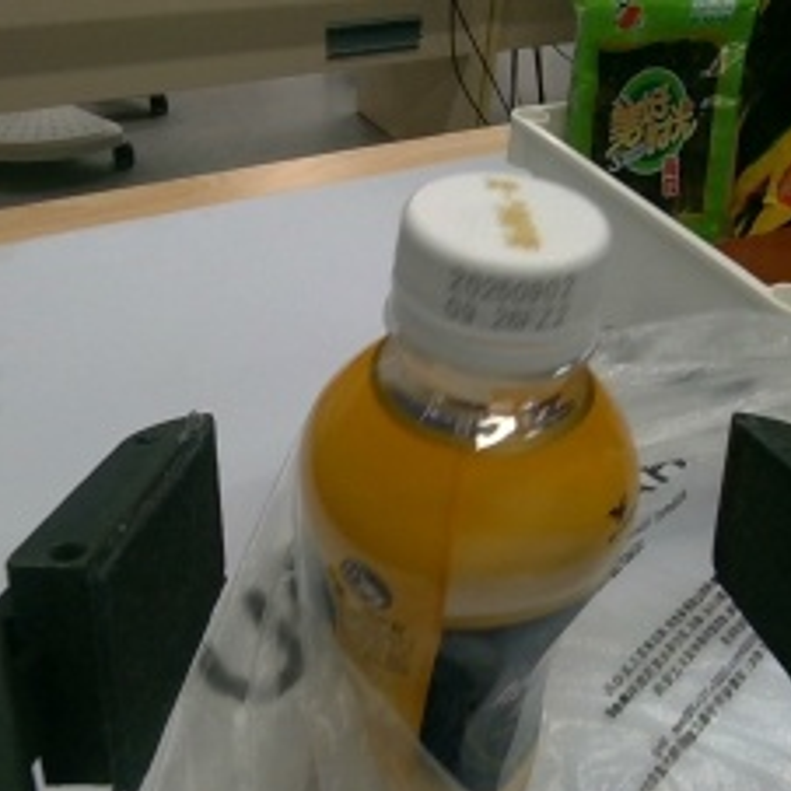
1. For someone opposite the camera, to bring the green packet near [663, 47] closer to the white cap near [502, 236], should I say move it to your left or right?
right
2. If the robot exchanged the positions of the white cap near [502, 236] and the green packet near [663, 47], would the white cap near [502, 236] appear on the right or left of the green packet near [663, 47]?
right
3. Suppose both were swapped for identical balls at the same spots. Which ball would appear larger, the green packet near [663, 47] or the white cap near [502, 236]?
the white cap
